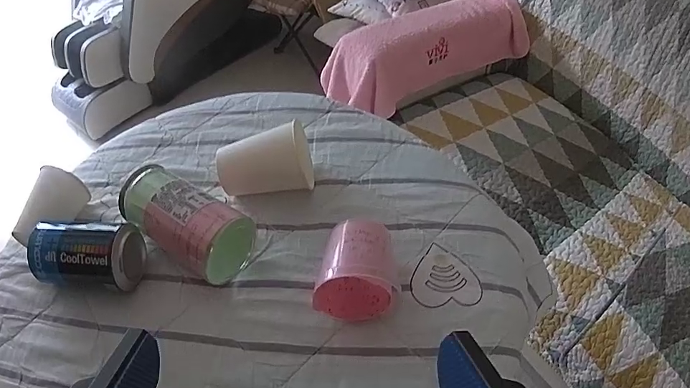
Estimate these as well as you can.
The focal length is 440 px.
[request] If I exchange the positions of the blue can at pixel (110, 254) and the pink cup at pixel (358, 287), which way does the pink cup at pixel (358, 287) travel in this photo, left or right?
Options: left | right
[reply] left
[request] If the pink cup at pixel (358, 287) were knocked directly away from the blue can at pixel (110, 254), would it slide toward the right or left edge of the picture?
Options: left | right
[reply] right
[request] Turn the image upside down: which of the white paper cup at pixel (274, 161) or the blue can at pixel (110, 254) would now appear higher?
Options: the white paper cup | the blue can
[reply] the blue can
